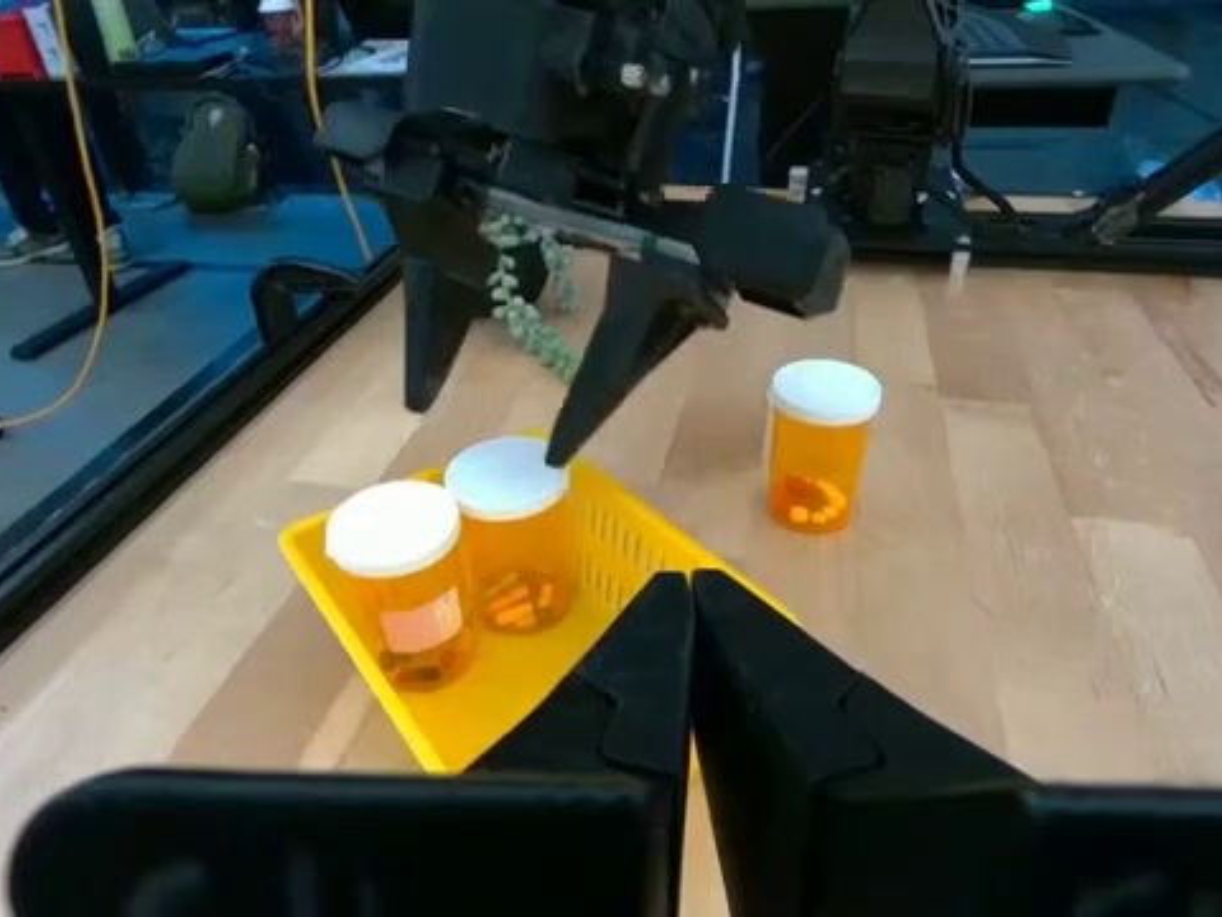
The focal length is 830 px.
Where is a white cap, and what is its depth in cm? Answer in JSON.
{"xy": [393, 523], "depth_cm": 28.0}
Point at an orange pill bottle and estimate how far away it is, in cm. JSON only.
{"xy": [823, 390], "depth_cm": 34.6}
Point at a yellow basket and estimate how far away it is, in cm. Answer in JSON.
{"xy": [449, 722], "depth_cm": 29.1}
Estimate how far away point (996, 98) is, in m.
0.904
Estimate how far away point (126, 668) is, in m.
0.319
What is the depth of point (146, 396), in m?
2.314
